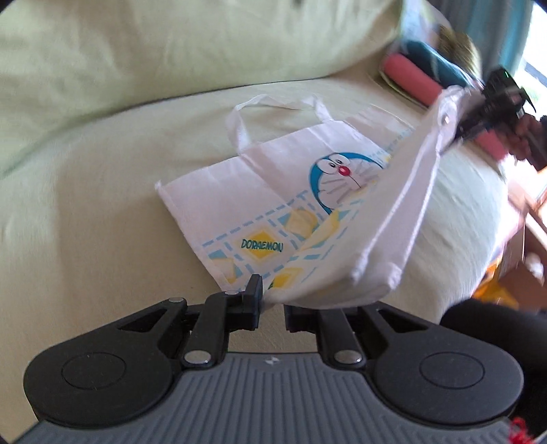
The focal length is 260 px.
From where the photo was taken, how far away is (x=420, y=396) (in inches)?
1.56

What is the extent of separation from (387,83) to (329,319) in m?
0.85

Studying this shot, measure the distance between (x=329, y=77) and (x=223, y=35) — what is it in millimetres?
345

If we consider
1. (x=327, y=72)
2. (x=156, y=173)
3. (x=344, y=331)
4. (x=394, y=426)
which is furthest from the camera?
(x=327, y=72)

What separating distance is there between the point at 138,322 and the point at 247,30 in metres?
0.50

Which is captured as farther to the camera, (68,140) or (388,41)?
(388,41)

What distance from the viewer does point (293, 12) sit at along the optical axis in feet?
1.27

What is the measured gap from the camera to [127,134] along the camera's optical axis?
0.31 meters

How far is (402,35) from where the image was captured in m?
0.57

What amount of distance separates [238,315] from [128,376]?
0.05 m

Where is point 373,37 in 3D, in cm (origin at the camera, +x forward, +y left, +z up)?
(55.0, -28.0, 54.5)

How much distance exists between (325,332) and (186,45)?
46.4 cm

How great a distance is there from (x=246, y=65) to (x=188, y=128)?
21.8 centimetres

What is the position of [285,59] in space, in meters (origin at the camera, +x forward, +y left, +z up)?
(0.470, -0.019, 0.361)

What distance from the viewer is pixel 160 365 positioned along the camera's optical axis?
1.98 inches

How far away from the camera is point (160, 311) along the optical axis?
0.08 meters

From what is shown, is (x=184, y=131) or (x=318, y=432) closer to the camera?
(x=318, y=432)

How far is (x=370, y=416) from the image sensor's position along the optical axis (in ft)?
0.12

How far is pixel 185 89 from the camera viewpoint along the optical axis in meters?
0.40

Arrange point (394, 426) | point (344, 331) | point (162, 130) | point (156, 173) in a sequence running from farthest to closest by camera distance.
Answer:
point (162, 130) → point (156, 173) → point (344, 331) → point (394, 426)

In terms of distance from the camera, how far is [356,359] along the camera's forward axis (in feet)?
0.18

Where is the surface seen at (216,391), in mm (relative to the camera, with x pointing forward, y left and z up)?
(45, 13, -36)
